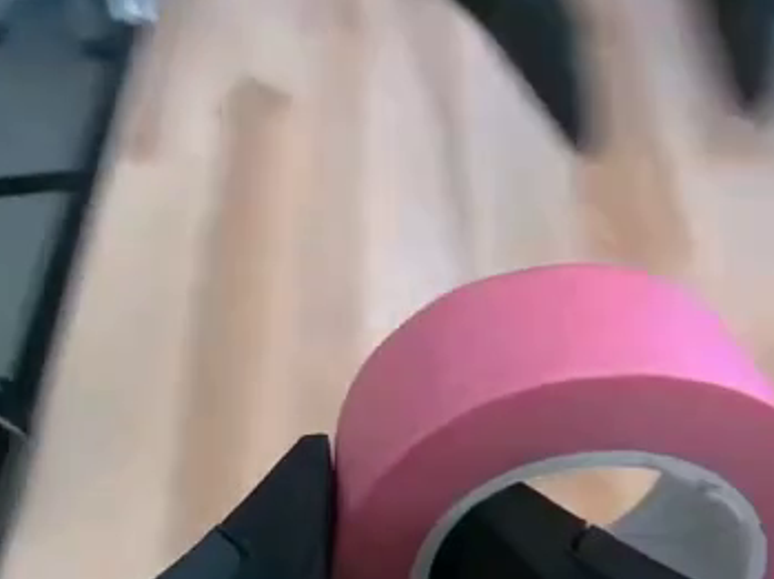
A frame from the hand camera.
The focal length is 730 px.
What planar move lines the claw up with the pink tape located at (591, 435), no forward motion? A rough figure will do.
I'd say 2 centimeters right and 2 centimeters up.
